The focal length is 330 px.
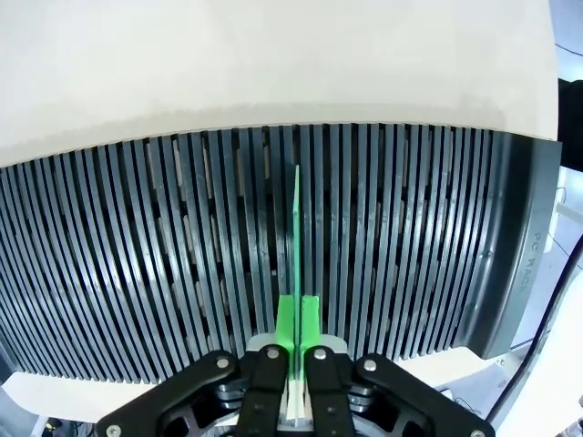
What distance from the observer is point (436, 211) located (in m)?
0.192

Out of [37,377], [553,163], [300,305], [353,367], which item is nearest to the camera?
[353,367]

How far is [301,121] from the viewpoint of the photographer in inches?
7.25

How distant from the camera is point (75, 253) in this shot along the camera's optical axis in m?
0.177

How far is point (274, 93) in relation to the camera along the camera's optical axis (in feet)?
0.578

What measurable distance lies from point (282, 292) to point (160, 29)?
6.89 inches

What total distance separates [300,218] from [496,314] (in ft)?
0.556

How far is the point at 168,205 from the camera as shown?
172 mm

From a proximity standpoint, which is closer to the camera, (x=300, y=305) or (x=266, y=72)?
(x=300, y=305)

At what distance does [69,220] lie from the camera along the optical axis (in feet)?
0.543

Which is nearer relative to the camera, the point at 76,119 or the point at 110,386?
the point at 76,119

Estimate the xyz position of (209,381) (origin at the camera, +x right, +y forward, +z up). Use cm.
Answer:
(-2.5, 9.0, -4.7)

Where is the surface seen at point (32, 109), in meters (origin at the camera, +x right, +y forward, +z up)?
(-0.170, 0.156, 0.078)

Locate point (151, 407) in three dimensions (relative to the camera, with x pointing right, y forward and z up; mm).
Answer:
(-40, 77, -51)

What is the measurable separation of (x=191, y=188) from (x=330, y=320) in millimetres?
123

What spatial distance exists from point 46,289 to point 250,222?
15.5cm

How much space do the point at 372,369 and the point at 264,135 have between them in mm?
126

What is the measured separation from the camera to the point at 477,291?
8.61 inches

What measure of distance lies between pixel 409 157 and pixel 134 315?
200mm

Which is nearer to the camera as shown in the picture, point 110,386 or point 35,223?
point 35,223

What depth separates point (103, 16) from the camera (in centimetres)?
14.3

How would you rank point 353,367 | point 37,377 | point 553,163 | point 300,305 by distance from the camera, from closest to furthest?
point 353,367 < point 300,305 < point 553,163 < point 37,377

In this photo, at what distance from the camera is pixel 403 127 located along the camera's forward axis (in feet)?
0.552
